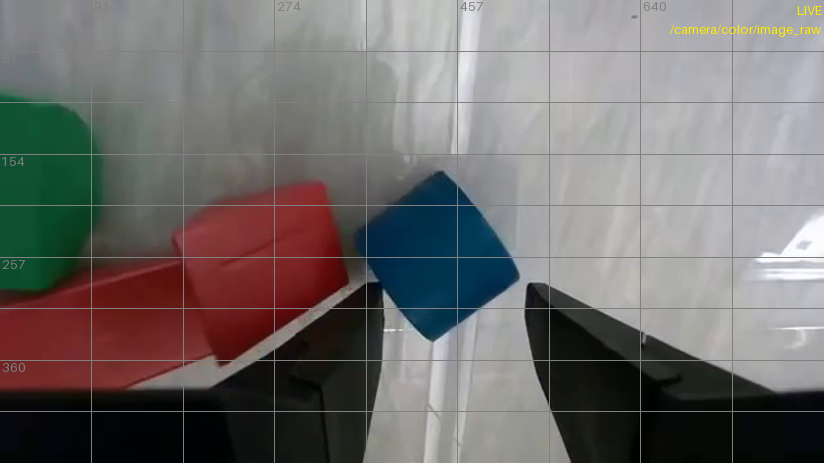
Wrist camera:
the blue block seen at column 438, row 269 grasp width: 2.9 cm
